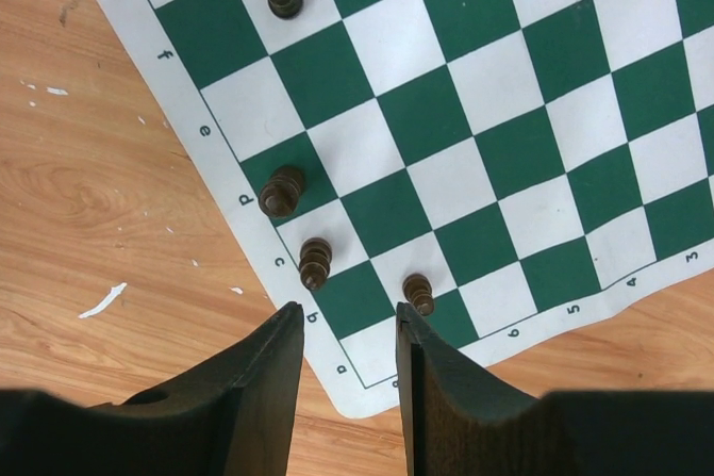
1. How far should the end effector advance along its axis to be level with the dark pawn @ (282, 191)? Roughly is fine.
roughly 0.06 metres
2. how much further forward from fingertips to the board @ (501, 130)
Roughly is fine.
roughly 0.11 metres
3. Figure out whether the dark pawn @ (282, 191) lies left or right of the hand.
left
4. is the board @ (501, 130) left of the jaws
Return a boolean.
false
